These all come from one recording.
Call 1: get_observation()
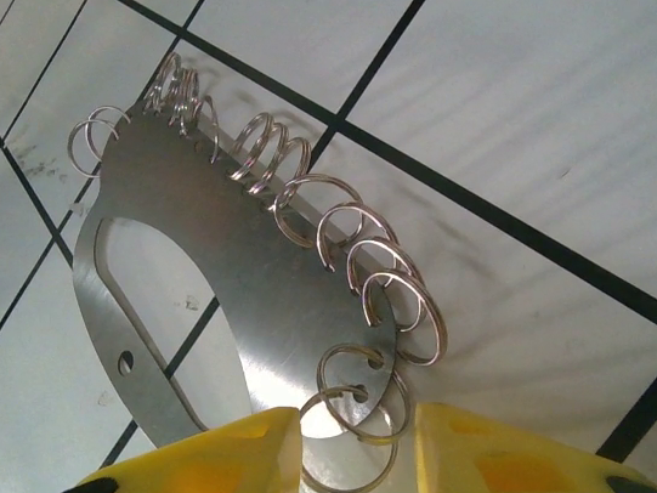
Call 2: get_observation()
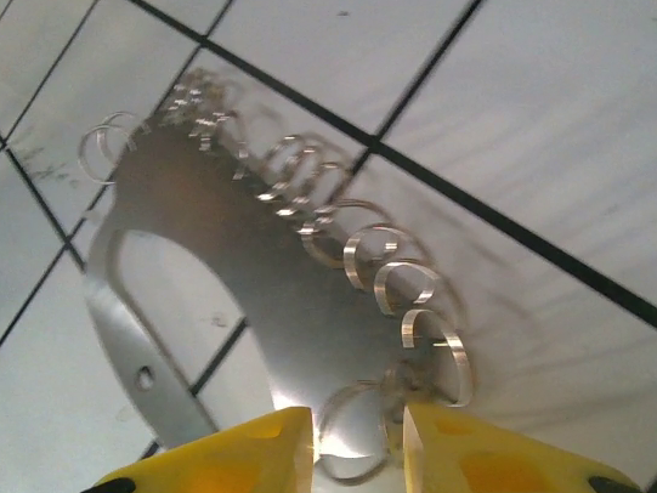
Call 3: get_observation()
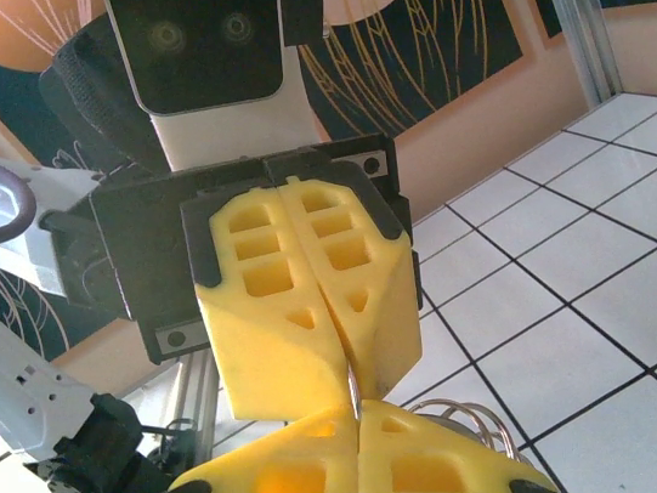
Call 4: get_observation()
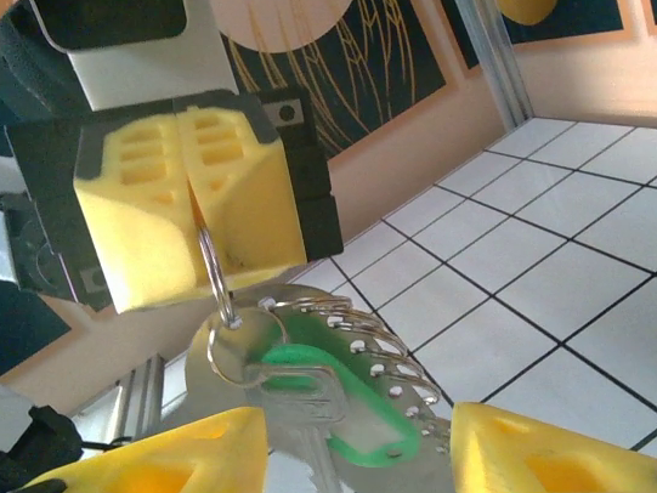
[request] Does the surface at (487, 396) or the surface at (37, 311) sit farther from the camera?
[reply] The surface at (37, 311)
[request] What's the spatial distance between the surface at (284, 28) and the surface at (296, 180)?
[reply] 23.1 inches
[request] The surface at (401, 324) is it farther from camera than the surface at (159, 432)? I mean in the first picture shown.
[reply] Nope
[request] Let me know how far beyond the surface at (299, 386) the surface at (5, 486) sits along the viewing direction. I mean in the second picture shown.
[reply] 2.1 inches
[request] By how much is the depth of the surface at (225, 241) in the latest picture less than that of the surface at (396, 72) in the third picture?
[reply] 22.8 inches
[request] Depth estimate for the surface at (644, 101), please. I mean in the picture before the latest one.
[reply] 24.4 inches
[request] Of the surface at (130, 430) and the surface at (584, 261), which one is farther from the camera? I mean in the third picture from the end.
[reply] The surface at (130, 430)
